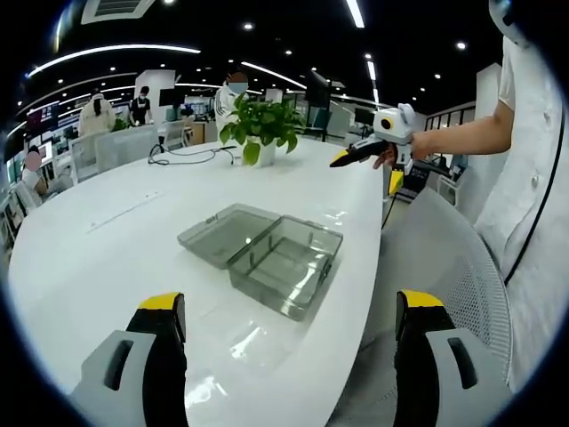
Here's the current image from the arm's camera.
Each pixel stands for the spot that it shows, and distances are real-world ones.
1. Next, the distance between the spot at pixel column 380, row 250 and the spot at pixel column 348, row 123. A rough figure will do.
555 centimetres.
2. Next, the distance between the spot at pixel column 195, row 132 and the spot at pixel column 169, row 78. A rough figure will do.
206 centimetres.
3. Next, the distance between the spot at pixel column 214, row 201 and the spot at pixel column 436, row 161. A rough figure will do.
338 centimetres.
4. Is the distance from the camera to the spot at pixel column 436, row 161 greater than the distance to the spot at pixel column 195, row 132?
No.
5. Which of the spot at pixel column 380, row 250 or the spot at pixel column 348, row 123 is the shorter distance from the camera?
The spot at pixel column 380, row 250.
